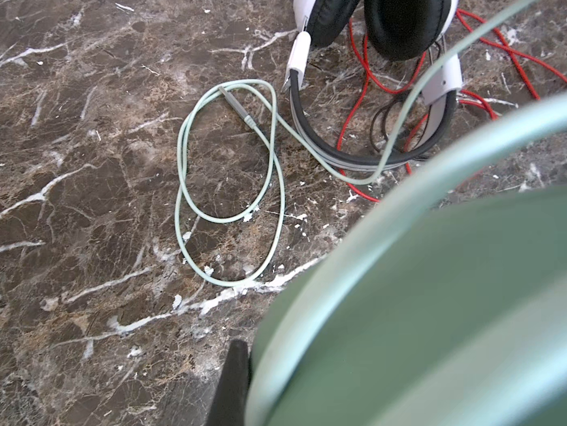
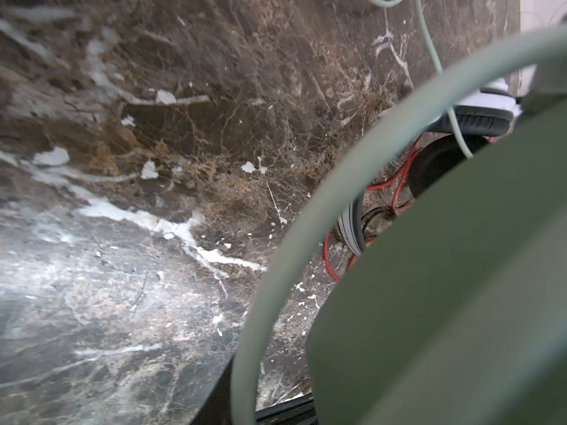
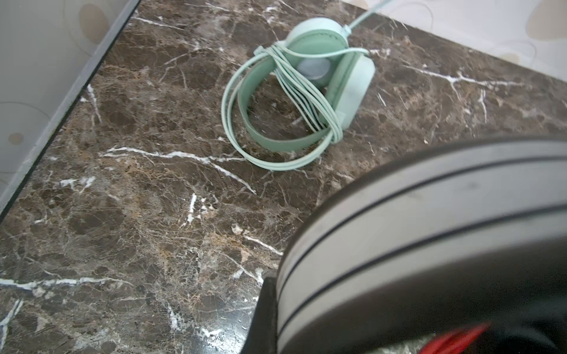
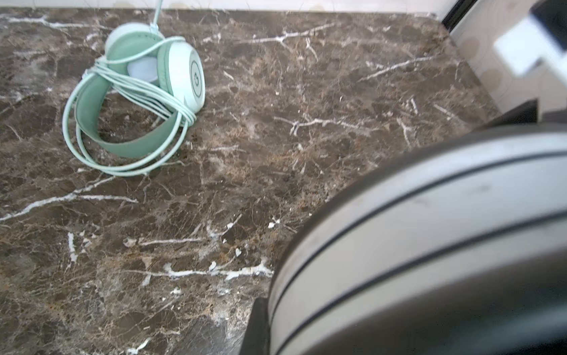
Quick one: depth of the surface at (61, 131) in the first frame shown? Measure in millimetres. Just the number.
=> 269
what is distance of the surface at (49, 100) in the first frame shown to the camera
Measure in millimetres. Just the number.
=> 274
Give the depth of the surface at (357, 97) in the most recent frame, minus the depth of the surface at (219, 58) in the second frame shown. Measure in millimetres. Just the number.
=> 350
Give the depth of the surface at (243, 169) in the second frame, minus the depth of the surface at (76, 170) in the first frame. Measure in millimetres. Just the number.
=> -87
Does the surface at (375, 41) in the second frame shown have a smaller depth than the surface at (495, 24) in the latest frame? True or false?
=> true
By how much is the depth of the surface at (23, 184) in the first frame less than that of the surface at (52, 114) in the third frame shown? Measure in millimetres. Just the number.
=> 85
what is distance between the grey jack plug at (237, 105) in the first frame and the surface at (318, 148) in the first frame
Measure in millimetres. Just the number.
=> 107
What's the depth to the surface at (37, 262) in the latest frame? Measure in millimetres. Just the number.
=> 276
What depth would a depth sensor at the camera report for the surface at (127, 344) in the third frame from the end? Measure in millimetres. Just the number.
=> 162
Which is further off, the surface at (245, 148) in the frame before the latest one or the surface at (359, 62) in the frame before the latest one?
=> surface at (245, 148) in the frame before the latest one
